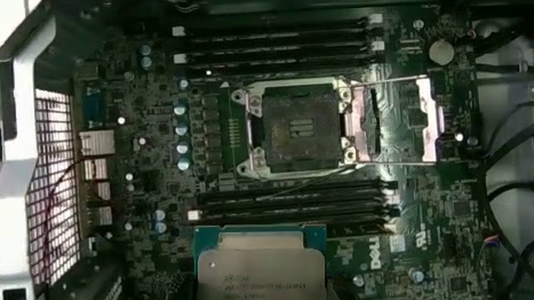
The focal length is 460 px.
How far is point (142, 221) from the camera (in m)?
0.343
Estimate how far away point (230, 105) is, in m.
0.348
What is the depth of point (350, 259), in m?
0.349
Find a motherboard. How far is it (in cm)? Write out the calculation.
Position in the image: (333, 119)
Edge pixels: (83, 173), (474, 172)
Size in the image = sqrt((474 - 83)^2 + (173 - 172)^2) = 391 px
Actual size ≈ 29.6 cm
Distance from the camera = focal length * actual size / size in the image = 460 * 29.6 / 391 = 34.8 cm
